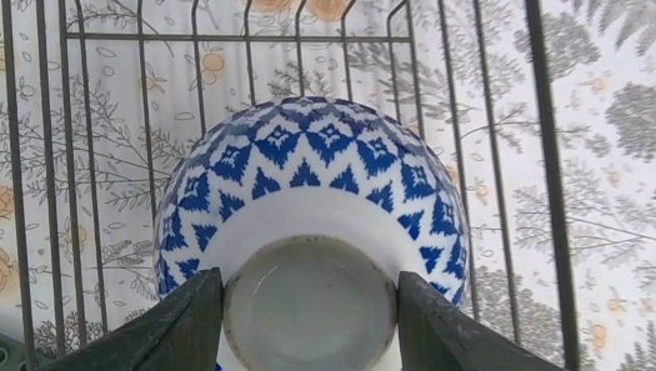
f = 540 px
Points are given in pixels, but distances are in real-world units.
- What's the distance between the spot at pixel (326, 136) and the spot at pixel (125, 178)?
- ~191 millimeters
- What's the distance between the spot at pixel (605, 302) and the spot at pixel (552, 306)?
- ~46 millimeters
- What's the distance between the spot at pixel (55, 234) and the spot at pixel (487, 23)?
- ~321 millimeters
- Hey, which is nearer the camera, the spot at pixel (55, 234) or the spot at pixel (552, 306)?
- That would be the spot at pixel (55, 234).
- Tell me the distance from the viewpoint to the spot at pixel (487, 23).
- The camera is 397 millimeters from the spot at pixel (487, 23).
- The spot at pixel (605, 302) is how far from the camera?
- 395 millimeters from the camera.
